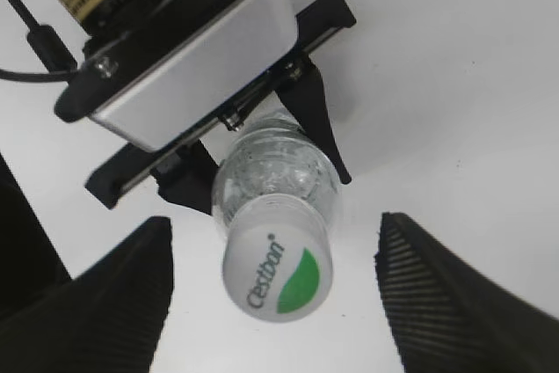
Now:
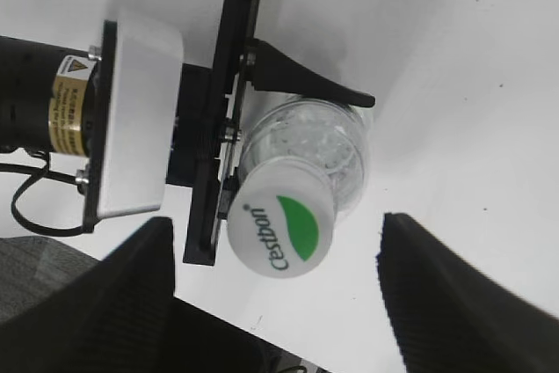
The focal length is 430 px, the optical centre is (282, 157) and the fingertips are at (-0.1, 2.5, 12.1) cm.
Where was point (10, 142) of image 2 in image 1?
out of view
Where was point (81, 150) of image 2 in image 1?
[82, 15]
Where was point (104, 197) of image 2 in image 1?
[114, 107]
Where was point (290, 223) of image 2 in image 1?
[296, 273]
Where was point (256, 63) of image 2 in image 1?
[297, 82]
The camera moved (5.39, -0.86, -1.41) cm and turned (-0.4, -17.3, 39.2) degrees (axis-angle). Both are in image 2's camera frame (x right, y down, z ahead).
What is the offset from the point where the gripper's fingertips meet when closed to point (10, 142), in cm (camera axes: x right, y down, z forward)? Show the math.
Match in image 1: out of view, so can't triangulate
Estimated depth ≈ 22.4 cm
Right of the camera ≈ -14.0 cm
Down from the camera ≈ -0.7 cm
Offset = (right, down, depth) − fingertips = (-14.0, -0.7, 22.4) − (-0.1, 2.5, 12.1) = (-13.9, -3.2, 10.3) cm
Between the fingers? no
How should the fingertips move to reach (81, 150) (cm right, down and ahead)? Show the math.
Match in image 1: (82, 15)
Lens distortion: small
With the camera's turn undone = (82, 15) rotated by (0.4, 17.3, -39.2) degrees = (176, 129)
Disparity in x = 176 − 81 = 95 px
Pixels from centre = 176 − 282 = -106 px
Depth = (focal length × move right − pixels from centre × move ahead) / disparity = (430 × 5.39 − (-106) × (-1.41)) / 95 = (2317.7 − 149.46) / 95 = 2168.24 / 95 = 22.8 cm
Right of the camera = (x − centre x) × depth / focal length = (81 − 282) × 22.8 / 430 = -10.7 cm
Down from the camera = (y − centre y) × depth / focal length = (150 − 157) × 22.8 / 430 = -0.4 cm
Offset = (right, down, depth) − fingertips = (-10.7, -0.4, 22.8) − (-0.1, 2.5, 12.1) = (-10.6, -2.9, 10.7) cm
Between the fingers? no
